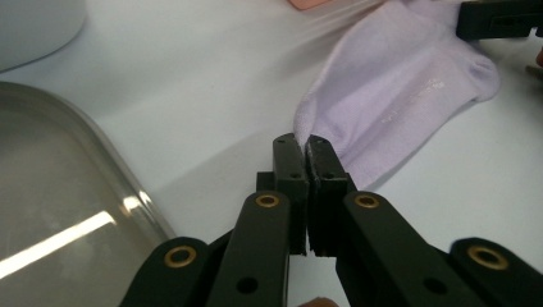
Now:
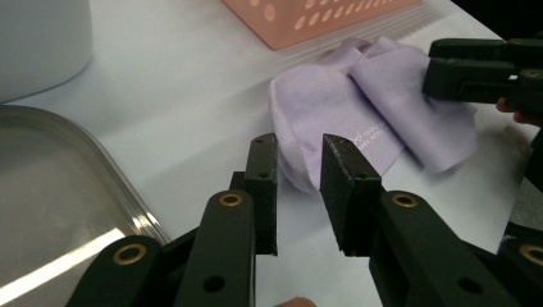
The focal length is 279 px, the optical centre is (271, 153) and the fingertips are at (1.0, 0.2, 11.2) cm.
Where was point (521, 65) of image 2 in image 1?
out of view
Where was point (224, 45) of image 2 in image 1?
[243, 5]
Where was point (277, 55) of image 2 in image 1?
[303, 17]
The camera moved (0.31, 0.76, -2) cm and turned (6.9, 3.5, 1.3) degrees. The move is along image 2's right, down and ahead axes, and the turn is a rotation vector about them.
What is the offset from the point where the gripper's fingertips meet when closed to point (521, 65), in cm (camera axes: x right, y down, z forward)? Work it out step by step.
In image 1: out of view, so can't triangulate
Depth ≈ 16.7 cm
Right of the camera = (x − centre x) × depth / focal length = (521 − 271) × 16.7 / 279 = 15.0 cm
Down from the camera = (y − centre y) × depth / focal length = (65 − 153) × 16.7 / 279 = -5.3 cm
From the fingertips = (right, down, depth) − fingertips = (15.0, -5.3, 16.7) − (1.0, 0.2, 11.2) = (14.0, -5.5, 5.5) cm
Would the fingertips close on that exact spot? no
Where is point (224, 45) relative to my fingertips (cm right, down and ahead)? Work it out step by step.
In image 1: (243, 5)
Lens distortion: small
With the camera's turn undone = (243, 5) rotated by (-6.9, -3.5, -1.3) degrees = (225, 45)
Shift in x = 225 − 224 = 1 px, too small to triangulate
Depth ≈ 17.6 cm
Right of the camera = (x − centre x) × depth / focal length = (224 − 271) × 17.6 / 279 = -3.0 cm
Down from the camera = (y − centre y) × depth / focal length = (45 − 153) × 17.6 / 279 = -6.8 cm
From the fingertips = (right, down, depth) − fingertips = (-3.0, -6.8, 17.6) − (1.0, 0.2, 11.2) = (-4.0, -7.0, 6.4) cm
Would the fingertips close on that exact spot? no
